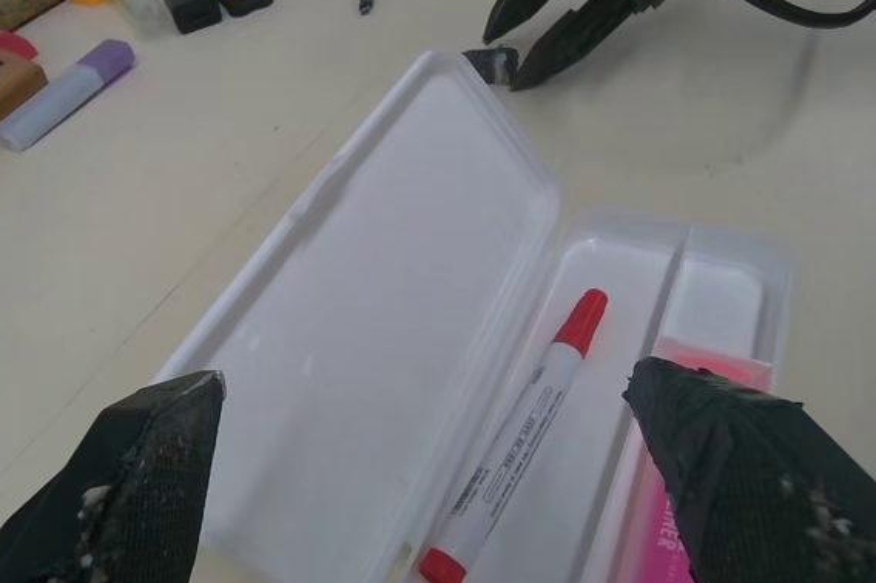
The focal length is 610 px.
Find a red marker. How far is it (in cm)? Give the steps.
Position in the image: (483, 500)
Edges: (501, 429), (537, 450)
Size in the image = √((537 - 501)² + (450 - 429)²) = 42 px
Physical size ≈ 1.4 cm
Depth = focal length × physical size / size in the image = 610 × 1.4 / 42 = 20.3 cm
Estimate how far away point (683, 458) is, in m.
0.09
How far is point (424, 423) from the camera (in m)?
0.21
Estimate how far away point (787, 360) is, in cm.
21.8
